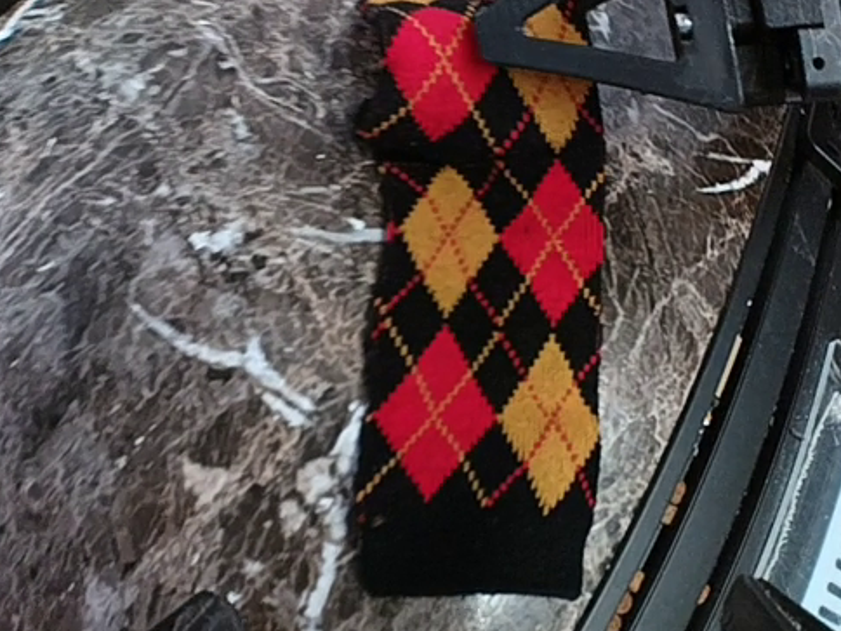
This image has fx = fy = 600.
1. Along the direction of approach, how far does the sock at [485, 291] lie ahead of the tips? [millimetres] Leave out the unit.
123
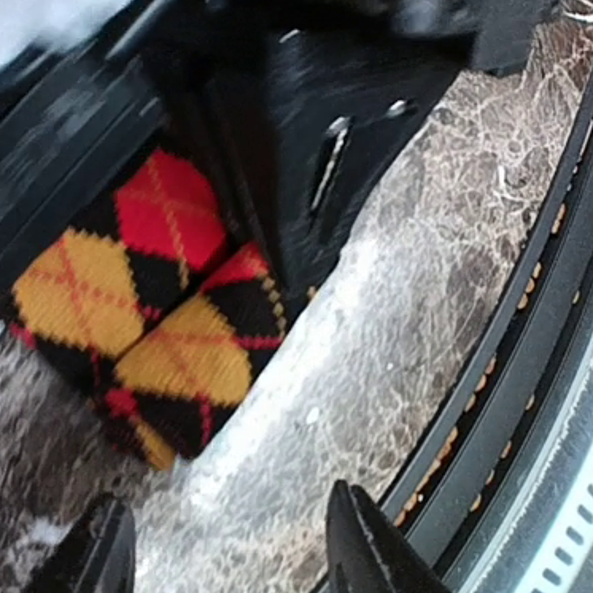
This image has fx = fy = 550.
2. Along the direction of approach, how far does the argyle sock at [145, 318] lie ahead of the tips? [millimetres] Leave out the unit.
64
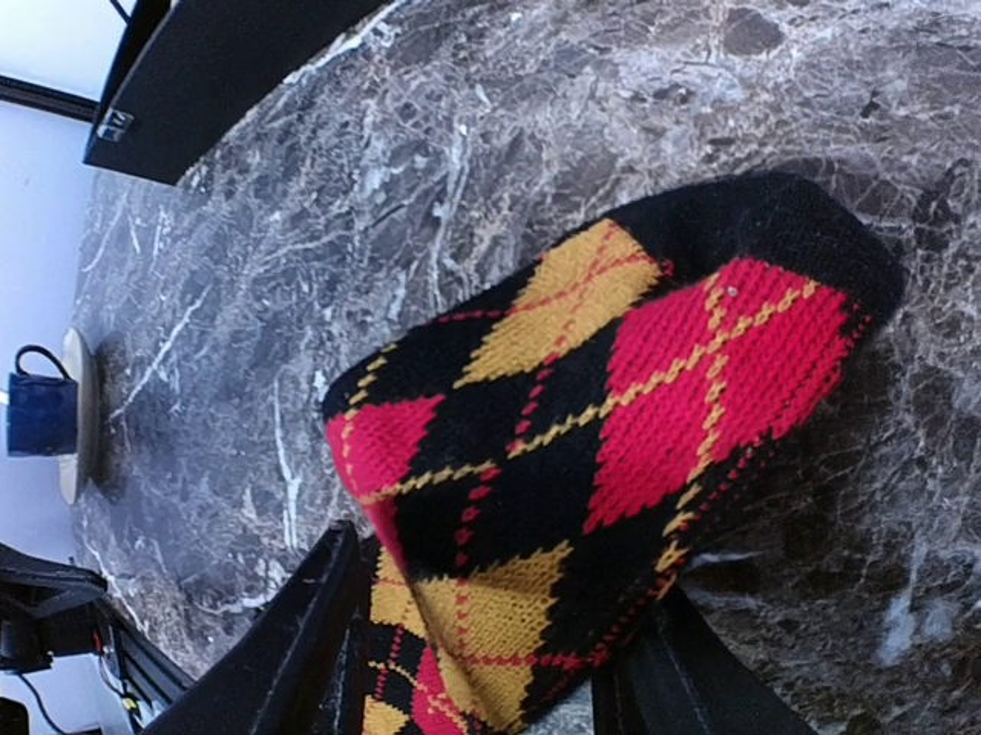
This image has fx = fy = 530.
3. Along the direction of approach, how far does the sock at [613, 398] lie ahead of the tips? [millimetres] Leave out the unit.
7
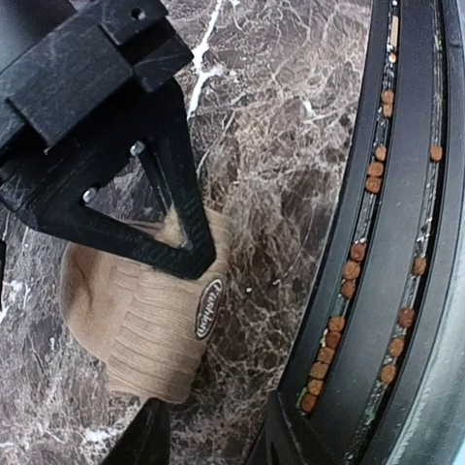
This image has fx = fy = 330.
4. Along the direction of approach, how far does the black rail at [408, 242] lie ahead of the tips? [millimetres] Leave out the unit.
54
